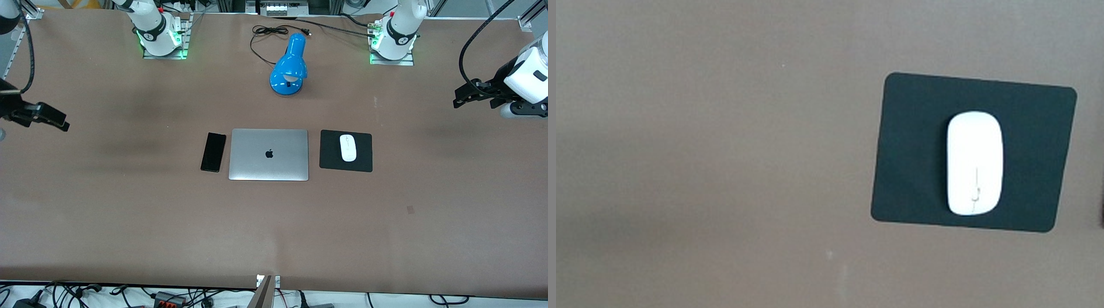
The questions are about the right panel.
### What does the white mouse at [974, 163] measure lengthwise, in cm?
10.9 centimeters.

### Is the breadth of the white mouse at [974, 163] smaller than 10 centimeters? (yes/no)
Yes.

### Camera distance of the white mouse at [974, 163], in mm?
567 millimeters.

